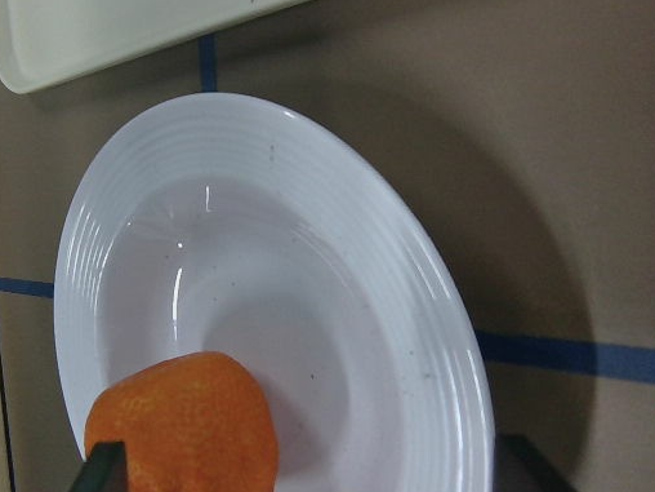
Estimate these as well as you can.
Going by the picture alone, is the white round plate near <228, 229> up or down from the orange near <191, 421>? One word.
Up.
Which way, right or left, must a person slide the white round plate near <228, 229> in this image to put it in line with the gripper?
Right.
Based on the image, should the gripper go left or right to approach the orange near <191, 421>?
Left.
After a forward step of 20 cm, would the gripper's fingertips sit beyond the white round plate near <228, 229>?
Yes.
